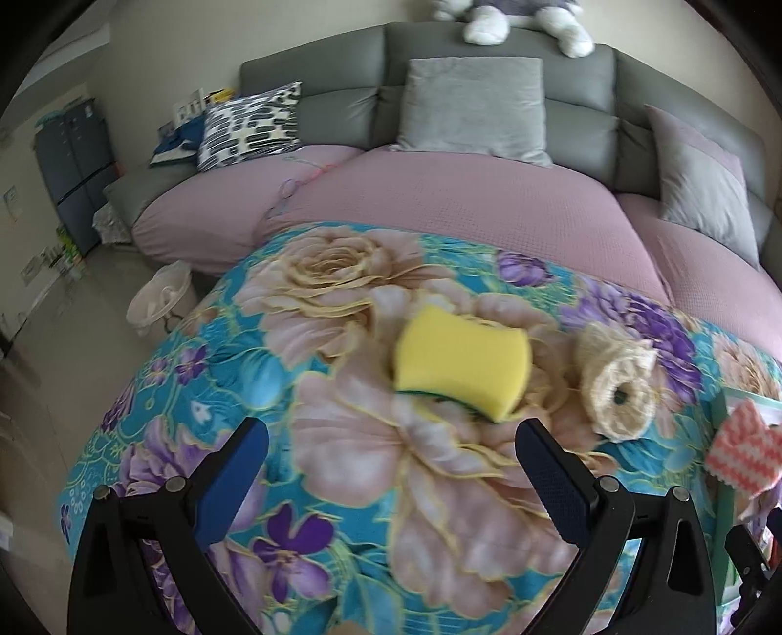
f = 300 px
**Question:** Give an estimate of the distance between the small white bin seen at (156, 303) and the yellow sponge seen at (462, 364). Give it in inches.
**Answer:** 34.1 in

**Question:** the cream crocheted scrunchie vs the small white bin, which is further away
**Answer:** the small white bin

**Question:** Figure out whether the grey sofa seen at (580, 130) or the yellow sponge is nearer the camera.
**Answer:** the yellow sponge

